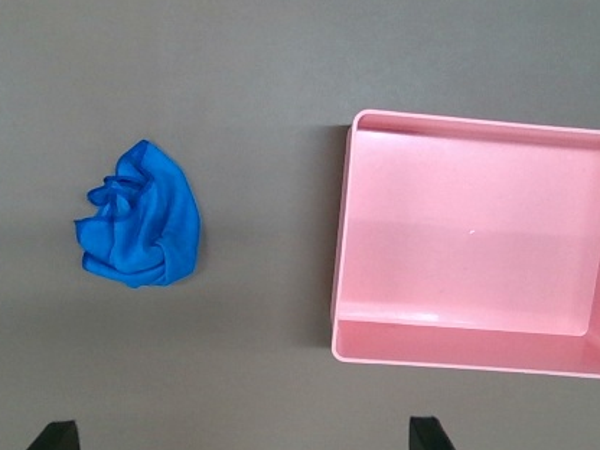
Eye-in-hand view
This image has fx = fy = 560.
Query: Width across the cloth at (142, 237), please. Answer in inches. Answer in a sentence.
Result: The width of the cloth at (142, 237) is 5.3 inches.
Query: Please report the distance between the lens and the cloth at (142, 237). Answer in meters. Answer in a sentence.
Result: The distance between the lens and the cloth at (142, 237) is 0.581 meters.
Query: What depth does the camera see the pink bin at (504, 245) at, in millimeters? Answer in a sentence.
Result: The pink bin at (504, 245) lies at roughly 633 millimeters from the camera.
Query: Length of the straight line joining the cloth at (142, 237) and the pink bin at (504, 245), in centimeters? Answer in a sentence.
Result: The cloth at (142, 237) and the pink bin at (504, 245) are 40.2 centimeters apart.
